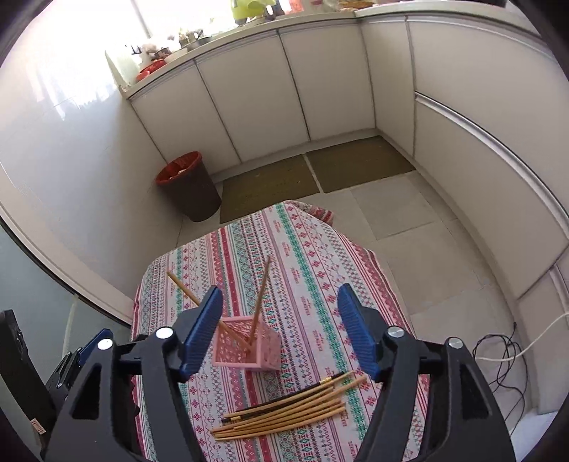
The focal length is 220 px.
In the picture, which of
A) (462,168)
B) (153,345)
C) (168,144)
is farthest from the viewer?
(168,144)

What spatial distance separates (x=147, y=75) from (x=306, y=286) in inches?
47.95

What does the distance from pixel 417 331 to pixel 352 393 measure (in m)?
0.36

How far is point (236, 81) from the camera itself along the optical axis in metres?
0.83

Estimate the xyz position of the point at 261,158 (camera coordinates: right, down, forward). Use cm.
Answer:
(-10.9, -43.4, 119.5)

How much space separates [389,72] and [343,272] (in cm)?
89.4

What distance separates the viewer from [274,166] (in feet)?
4.04

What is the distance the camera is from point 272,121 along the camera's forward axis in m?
1.02

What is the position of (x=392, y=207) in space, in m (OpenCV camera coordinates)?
(0.449, -0.110, 0.802)

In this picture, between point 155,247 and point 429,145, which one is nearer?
point 429,145

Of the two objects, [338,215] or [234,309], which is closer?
[234,309]

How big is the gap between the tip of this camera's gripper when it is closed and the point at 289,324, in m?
0.28

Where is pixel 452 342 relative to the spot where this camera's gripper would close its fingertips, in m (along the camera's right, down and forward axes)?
(0.069, 0.007, -0.069)

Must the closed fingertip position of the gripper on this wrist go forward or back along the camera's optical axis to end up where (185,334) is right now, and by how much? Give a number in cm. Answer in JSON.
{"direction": "back", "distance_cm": 5.5}

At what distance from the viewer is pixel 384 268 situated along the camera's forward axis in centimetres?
65.6

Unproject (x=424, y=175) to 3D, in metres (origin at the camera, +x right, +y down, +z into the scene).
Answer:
(0.662, -0.273, 0.828)

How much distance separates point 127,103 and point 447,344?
130.3cm

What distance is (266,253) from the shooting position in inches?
19.50

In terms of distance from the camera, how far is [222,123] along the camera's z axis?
3.234ft

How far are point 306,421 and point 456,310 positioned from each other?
21.64 inches

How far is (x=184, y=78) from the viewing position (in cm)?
76.7

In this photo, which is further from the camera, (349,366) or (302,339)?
(302,339)

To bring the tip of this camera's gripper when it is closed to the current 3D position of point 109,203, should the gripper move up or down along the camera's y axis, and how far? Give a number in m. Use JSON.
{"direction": "up", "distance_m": 0.153}

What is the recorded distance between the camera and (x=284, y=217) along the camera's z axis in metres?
0.54

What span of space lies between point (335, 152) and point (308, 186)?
318mm

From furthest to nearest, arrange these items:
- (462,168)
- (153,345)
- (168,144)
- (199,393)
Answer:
(168,144) > (462,168) > (199,393) > (153,345)

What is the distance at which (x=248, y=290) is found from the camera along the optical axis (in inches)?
17.71
